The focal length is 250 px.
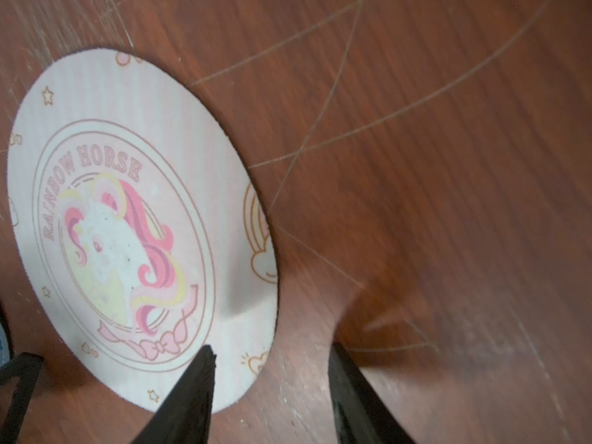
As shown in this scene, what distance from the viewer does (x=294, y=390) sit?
0.108 m

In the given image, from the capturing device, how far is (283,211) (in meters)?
0.089

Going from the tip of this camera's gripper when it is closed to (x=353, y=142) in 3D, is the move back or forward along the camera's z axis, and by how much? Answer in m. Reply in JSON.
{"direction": "back", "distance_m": 0.018}

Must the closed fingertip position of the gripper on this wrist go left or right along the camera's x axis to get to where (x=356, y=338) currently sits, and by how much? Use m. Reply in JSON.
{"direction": "right", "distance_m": 0.030}

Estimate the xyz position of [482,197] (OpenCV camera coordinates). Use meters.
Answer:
(0.050, -0.006, 0.072)

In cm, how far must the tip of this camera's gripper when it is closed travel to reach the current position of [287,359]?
1.1

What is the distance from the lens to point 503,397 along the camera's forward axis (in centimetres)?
8.4

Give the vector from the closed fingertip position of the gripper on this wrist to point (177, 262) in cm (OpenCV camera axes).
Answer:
(-4.6, -3.2, 1.3)

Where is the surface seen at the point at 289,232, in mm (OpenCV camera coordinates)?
(-3, 4, 91)

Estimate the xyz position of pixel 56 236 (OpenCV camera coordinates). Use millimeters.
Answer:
(-138, 8, 131)

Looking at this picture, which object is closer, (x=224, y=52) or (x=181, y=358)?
(x=224, y=52)

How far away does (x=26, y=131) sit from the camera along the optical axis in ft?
0.389

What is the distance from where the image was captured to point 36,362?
0.173 m

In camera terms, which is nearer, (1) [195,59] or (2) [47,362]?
(1) [195,59]

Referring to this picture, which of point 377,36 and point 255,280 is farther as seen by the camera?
point 255,280

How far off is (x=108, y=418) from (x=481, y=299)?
231 millimetres

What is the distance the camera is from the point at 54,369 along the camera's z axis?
173 mm

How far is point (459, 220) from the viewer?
0.075 m

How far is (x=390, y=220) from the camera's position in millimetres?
80

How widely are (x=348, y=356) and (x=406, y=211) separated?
0.162 ft

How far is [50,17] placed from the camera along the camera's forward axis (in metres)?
0.098

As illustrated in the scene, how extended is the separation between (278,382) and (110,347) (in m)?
0.109

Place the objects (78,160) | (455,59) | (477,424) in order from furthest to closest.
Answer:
(78,160), (477,424), (455,59)

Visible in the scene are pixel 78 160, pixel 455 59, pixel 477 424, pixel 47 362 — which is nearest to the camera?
pixel 455 59

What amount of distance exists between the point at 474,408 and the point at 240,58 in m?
0.132

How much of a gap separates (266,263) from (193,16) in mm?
85

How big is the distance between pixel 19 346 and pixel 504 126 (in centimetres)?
32.3
